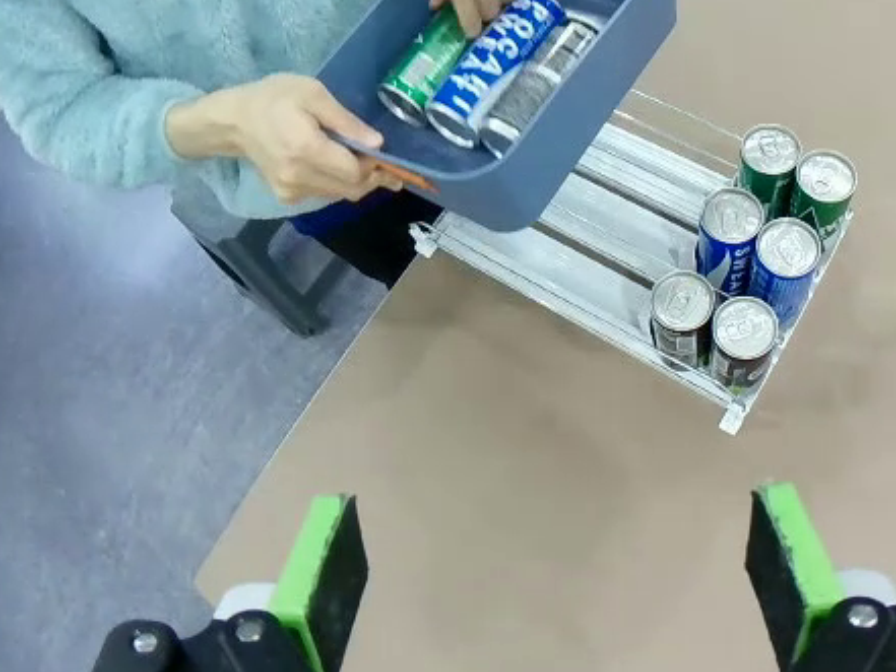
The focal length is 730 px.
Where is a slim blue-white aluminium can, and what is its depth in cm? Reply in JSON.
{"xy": [787, 258], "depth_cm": 55.1}
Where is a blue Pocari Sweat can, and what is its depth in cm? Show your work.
Pixel: (498, 55)
Endpoints: (471, 47), (514, 78)
Apparent size = √((514 − 471)² + (78 − 47)²) = 53 px
Real size ≈ 4.1 cm
Depth = focal length × real size / apparent size = 730 × 4.1 / 53 = 56.5 cm
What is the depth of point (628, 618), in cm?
58.9
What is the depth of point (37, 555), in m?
1.606
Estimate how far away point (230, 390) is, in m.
1.743
